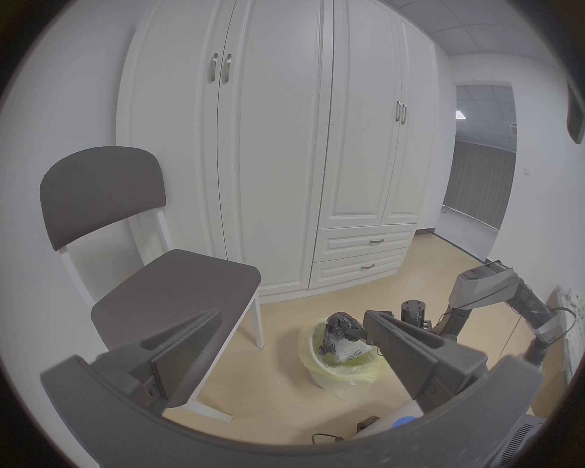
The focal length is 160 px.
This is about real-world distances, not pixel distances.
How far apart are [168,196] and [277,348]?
759 mm

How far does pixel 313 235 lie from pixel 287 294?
0.380 meters

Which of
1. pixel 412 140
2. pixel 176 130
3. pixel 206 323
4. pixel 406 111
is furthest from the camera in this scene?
pixel 412 140

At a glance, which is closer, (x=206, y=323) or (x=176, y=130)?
(x=206, y=323)

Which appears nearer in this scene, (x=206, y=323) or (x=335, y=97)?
(x=206, y=323)

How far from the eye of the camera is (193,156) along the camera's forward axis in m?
0.440

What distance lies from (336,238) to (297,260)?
217mm

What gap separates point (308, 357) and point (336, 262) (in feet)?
1.728

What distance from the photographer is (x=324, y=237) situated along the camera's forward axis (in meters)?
0.738

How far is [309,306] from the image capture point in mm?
842

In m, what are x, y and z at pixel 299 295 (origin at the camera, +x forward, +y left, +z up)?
(0.879, -0.042, -0.351)

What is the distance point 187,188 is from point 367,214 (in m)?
0.806

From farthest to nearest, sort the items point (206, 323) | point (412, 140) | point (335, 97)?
1. point (412, 140)
2. point (335, 97)
3. point (206, 323)

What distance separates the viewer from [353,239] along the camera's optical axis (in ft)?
2.617

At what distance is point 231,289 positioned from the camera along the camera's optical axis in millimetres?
360

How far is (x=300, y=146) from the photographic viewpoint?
1.743ft

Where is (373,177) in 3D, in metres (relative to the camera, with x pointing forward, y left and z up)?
(0.673, -0.387, 0.272)

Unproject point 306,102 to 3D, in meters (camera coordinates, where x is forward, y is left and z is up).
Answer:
(0.462, -0.050, 0.471)

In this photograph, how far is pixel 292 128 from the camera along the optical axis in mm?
493

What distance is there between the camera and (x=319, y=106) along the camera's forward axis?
0.478 meters

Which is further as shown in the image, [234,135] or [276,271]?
[276,271]

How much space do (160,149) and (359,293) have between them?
1.237 m

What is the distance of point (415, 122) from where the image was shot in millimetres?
596
